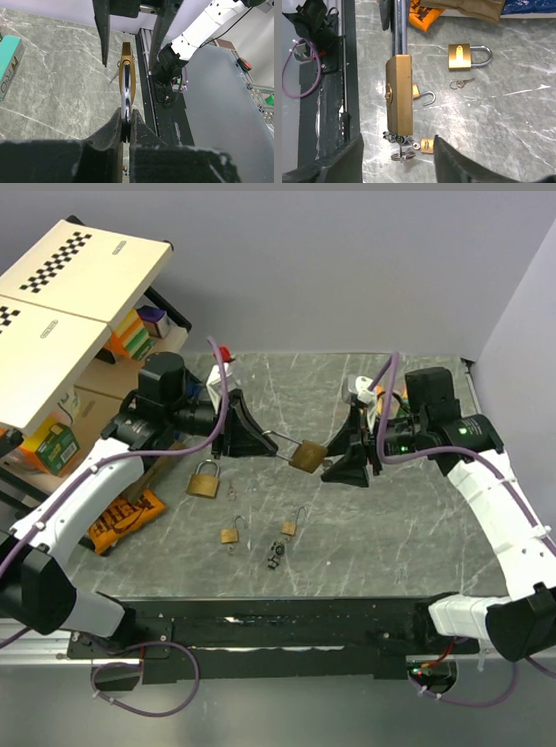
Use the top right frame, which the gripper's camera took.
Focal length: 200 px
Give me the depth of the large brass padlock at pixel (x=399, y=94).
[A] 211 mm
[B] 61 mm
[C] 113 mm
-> C
